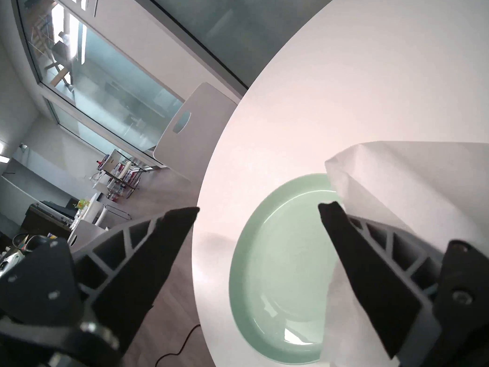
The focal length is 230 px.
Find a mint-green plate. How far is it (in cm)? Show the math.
Pixel: (283, 279)
Edges: (267, 357), (299, 177)
Size in pixels = √((299 - 267)² + (357 - 177)²) = 183 px
Actual size ≈ 18.7 cm
Depth = focal length × actual size / size in pixels = 230 × 18.7 / 183 = 23.5 cm
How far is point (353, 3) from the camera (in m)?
0.523
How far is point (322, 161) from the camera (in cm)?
30.4
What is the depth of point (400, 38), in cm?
32.6
